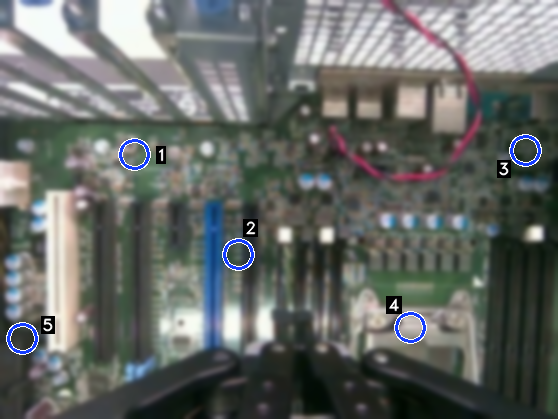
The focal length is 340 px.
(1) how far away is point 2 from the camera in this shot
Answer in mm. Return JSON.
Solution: {"value_mm": 196}
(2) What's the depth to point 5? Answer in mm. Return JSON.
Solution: {"value_mm": 185}
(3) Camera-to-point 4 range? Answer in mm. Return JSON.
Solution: {"value_mm": 194}
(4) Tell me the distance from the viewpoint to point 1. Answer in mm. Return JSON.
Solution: {"value_mm": 191}
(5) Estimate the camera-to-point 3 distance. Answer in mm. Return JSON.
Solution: {"value_mm": 199}
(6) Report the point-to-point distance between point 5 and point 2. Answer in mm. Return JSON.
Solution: {"value_mm": 126}
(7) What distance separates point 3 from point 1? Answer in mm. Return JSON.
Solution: {"value_mm": 226}
